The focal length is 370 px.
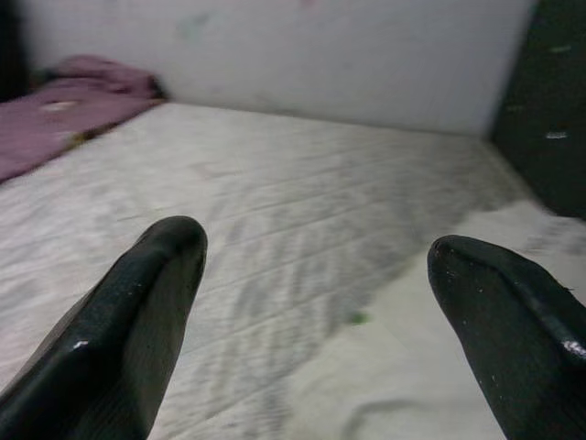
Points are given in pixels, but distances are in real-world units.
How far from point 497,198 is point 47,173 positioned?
3.749ft

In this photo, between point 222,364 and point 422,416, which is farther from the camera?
point 222,364

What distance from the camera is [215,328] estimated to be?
0.553 metres

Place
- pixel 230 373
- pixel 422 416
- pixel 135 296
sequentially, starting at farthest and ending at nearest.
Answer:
1. pixel 230 373
2. pixel 422 416
3. pixel 135 296

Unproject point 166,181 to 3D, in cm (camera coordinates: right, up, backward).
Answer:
(-31.7, 9.6, -92.4)

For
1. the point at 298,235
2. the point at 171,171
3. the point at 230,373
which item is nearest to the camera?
the point at 230,373

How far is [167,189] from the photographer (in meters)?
0.890

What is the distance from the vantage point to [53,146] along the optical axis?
1010mm

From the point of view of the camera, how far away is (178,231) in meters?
0.088

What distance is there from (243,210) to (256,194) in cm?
7.8

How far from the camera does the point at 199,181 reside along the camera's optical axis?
929 mm

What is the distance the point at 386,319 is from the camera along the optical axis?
43.2 centimetres

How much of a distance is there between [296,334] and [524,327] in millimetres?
512

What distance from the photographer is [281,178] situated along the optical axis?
971 millimetres

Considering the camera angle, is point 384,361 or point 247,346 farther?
point 247,346

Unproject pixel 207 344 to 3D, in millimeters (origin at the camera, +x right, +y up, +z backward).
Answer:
(-123, -177, -528)

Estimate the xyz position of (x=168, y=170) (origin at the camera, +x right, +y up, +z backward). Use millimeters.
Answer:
(-327, 130, -973)

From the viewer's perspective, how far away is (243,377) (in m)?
0.489

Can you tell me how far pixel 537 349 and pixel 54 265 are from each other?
29.30 inches

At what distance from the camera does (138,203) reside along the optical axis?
829mm

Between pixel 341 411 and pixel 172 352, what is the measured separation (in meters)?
0.333

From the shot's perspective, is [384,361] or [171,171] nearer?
[384,361]

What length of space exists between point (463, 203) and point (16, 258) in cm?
95.5
